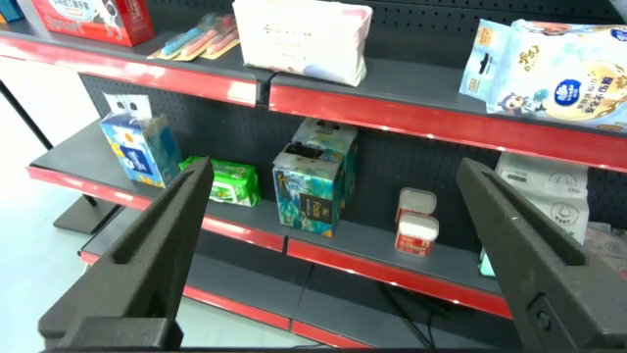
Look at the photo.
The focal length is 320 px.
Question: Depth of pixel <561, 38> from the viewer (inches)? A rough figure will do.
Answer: 14 inches

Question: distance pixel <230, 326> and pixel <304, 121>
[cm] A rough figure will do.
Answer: 67 centimetres

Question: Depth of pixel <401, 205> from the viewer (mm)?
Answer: 738 millimetres

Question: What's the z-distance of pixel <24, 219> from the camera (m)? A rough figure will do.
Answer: 1.28 metres

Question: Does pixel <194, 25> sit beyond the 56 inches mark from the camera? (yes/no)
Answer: No

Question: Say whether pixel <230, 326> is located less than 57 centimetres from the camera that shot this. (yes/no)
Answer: No

